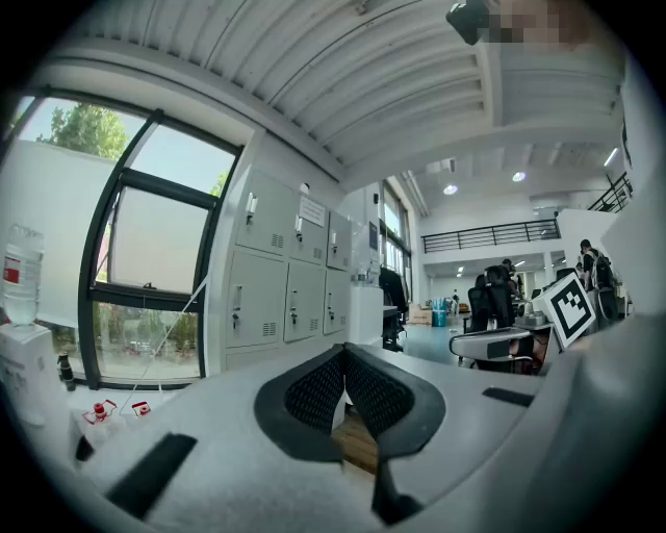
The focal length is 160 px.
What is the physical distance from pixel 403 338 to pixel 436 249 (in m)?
4.487

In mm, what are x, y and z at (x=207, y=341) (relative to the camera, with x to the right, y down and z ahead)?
(-772, 452, 735)

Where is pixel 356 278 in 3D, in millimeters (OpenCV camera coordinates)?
(177, 104, 1383)

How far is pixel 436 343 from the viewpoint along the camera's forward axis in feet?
8.476

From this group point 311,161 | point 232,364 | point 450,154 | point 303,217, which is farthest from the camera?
point 311,161

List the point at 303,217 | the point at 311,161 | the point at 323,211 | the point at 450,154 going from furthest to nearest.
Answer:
the point at 311,161
the point at 450,154
the point at 323,211
the point at 303,217

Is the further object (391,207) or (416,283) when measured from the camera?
(416,283)

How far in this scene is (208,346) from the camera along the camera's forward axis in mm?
708

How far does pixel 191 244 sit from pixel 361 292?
4.744 feet

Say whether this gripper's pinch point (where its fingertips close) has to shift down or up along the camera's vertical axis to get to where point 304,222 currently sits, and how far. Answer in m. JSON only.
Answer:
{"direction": "up", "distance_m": 0.327}

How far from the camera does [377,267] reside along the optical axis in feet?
8.688

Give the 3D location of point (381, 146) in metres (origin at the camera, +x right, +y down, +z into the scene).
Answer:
(0.528, -1.422, 1.552)

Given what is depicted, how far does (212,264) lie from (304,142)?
1.490 metres

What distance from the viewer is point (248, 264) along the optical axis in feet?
2.157

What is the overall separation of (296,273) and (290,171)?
46.16 inches

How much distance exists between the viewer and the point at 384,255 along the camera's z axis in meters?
3.649

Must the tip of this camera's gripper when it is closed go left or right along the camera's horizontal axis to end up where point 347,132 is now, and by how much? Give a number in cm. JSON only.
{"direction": "right", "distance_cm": 10.8}

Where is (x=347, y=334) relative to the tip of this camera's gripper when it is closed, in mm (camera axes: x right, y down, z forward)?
(74, 478, 1060)

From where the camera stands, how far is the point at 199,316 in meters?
0.919

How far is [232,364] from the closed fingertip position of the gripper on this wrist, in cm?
73.3

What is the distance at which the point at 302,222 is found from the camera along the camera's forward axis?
921 mm

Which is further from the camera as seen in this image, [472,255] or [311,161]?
[472,255]

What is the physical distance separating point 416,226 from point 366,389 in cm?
687.8

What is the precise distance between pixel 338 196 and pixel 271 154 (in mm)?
992

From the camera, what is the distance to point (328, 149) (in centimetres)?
166.2

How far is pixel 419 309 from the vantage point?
4543mm
